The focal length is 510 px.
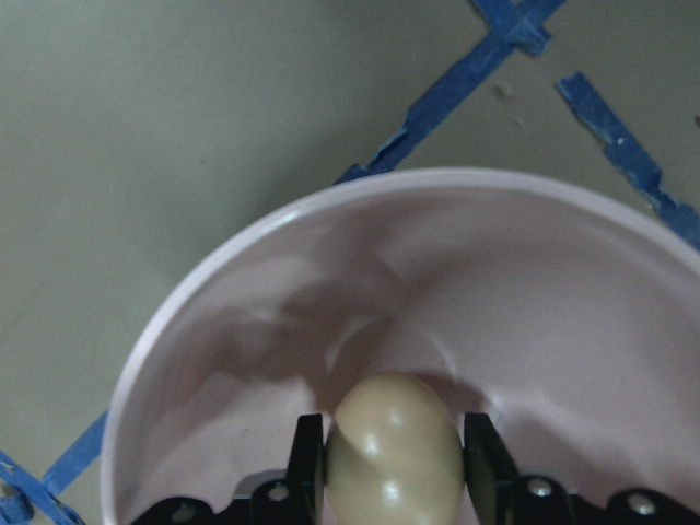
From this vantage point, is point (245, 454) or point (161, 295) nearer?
point (245, 454)

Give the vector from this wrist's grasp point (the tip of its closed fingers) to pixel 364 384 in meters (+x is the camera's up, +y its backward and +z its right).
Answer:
(0.021, 0.004, -0.009)

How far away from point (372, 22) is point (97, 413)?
0.164m

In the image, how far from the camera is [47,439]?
0.608ft

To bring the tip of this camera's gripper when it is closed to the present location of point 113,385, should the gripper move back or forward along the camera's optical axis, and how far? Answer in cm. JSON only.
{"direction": "forward", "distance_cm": 2.0}

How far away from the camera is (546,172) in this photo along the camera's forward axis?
160mm

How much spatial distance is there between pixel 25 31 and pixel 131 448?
13.5cm

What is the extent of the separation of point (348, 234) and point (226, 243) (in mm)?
49

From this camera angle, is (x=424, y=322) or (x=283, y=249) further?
(x=424, y=322)

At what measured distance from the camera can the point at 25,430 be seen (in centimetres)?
18.5

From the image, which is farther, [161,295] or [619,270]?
[161,295]

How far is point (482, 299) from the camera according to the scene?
0.160 m

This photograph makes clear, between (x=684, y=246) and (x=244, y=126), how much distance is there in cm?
14.5

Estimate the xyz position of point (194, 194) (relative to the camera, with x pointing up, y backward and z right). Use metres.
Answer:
(0.022, -0.165, -0.052)

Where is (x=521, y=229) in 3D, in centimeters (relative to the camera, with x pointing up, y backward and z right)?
(0.9, -14.8, 4.8)

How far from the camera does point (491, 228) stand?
14.5 centimetres

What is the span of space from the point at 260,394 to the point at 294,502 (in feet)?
0.177

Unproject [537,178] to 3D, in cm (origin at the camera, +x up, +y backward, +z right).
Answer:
(2.6, -15.9, 5.7)

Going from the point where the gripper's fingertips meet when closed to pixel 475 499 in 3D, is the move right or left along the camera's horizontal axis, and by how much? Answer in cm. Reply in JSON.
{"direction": "right", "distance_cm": 2.2}

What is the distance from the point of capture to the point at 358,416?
14.7cm

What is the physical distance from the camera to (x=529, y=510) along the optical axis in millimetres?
105

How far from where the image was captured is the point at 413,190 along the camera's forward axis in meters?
0.133

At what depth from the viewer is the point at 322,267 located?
150 millimetres

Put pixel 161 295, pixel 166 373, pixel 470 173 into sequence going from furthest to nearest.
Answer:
pixel 161 295 > pixel 470 173 > pixel 166 373

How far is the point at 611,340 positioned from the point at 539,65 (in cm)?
8.7

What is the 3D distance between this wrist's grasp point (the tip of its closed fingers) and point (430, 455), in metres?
0.024

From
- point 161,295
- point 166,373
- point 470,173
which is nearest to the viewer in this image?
point 166,373
